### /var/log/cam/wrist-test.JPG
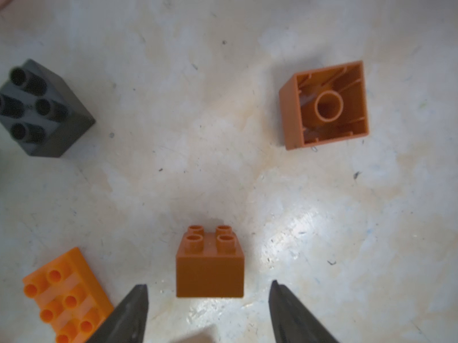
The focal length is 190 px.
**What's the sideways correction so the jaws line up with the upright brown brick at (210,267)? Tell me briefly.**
0.2cm right, approximately.

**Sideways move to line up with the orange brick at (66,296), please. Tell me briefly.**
Around 7.5cm left.

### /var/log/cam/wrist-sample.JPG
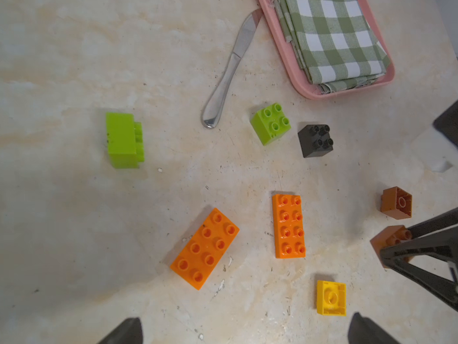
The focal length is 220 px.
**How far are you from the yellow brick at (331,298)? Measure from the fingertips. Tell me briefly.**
17.6cm in a straight line.

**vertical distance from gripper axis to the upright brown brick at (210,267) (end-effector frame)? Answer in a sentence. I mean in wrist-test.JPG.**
Nudge it 2.1cm up.

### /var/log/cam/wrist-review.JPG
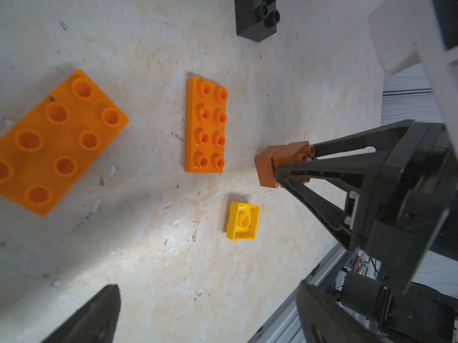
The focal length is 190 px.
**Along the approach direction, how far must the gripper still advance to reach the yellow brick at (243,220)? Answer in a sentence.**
That'd be 8.4cm.

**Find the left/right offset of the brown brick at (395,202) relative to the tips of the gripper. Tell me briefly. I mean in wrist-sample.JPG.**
About 19.7cm right, I think.

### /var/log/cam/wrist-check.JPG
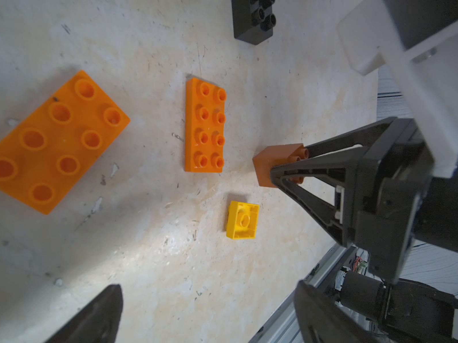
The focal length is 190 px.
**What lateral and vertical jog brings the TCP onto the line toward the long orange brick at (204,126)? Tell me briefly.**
Just 0.0cm left and 5.7cm up.

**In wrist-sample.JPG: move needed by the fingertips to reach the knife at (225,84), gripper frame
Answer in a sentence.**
Shift 1.7cm left, 8.5cm up and 20.8cm forward.

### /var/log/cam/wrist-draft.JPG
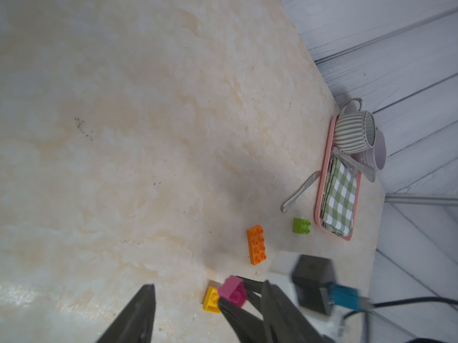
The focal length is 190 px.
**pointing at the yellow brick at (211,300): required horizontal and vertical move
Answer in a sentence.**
Move 1.1cm right and 20.1cm down to align with the yellow brick at (211,300).

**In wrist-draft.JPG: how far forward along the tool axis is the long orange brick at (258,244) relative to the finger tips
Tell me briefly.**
About 20.5cm.

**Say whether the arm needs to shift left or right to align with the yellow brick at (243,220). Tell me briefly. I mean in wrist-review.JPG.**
From what I can see, right.

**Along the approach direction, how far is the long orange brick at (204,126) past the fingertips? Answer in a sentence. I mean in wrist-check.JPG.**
The long orange brick at (204,126) is 8.5cm ahead.

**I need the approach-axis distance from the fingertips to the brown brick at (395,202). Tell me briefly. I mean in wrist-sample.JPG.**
Roughly 18.6cm.

